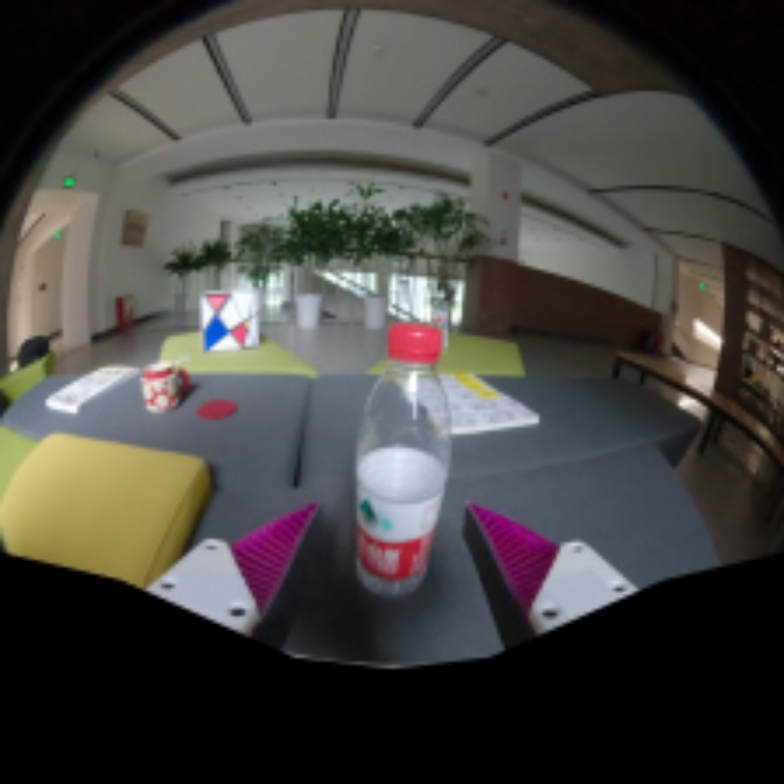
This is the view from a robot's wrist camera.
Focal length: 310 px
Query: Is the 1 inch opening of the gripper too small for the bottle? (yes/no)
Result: yes
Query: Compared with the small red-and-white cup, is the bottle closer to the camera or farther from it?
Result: closer
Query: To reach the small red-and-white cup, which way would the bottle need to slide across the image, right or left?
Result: left
